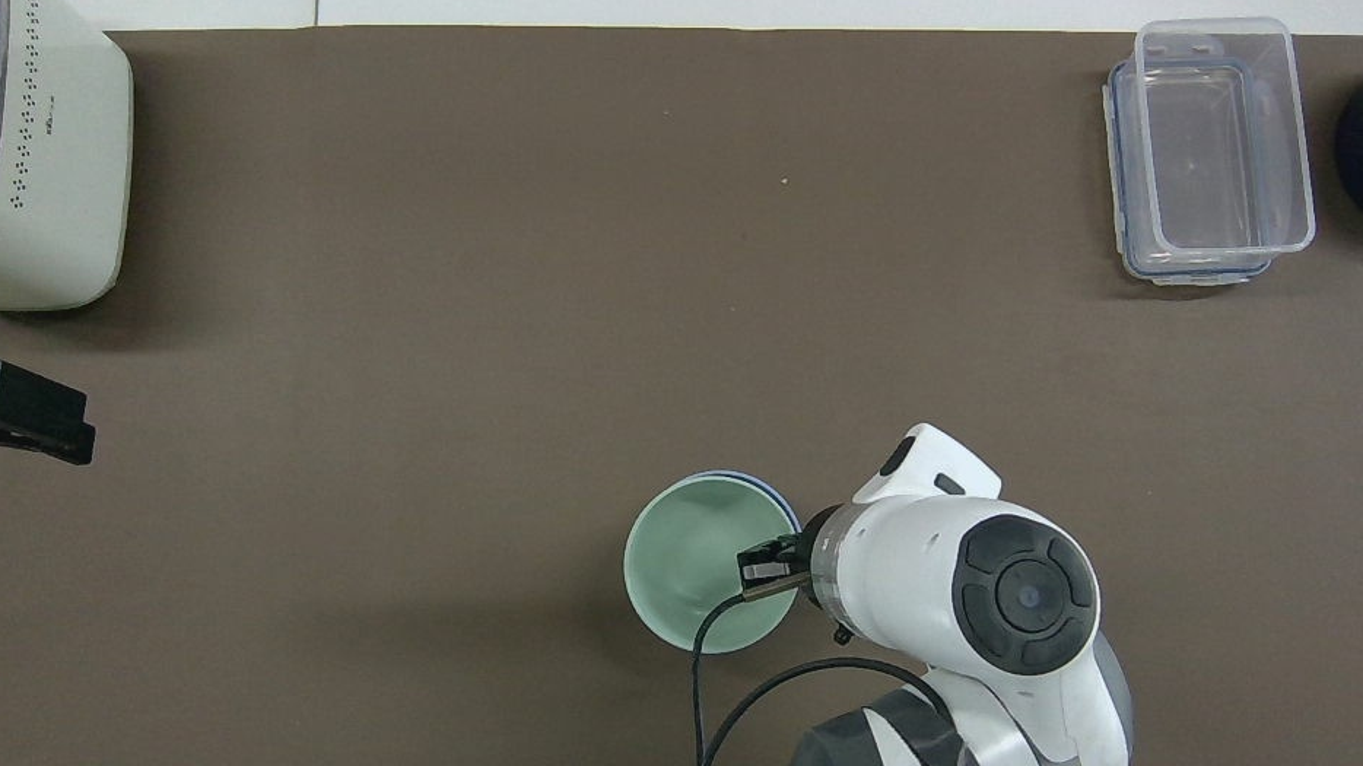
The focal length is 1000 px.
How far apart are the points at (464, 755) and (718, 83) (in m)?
0.622
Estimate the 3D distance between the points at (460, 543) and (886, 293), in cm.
42.7
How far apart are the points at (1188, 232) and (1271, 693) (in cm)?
40.0
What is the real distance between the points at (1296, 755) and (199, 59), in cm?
112.7
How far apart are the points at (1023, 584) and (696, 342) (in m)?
0.486
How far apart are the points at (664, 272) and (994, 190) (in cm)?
30.0
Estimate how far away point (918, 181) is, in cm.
88.6
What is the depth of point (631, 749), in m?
0.835
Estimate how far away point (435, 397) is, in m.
0.871
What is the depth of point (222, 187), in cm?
88.3
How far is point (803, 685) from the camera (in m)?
0.838
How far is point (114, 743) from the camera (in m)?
0.828
